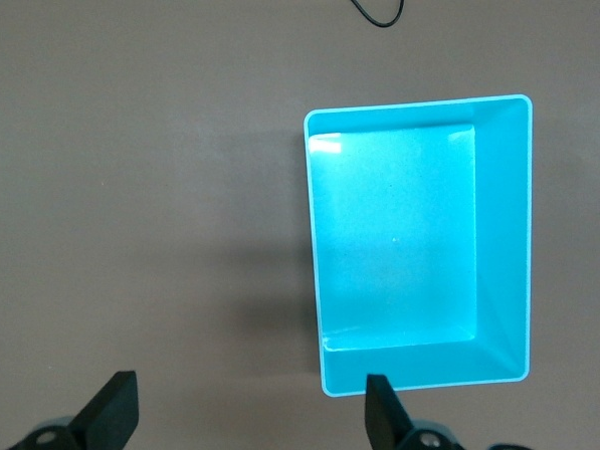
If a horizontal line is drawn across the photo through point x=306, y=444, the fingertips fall above it.
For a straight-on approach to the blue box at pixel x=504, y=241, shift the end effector 284 mm to the right and 25 mm up.
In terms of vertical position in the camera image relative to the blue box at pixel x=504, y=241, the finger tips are further down.
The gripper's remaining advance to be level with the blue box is 307 mm.
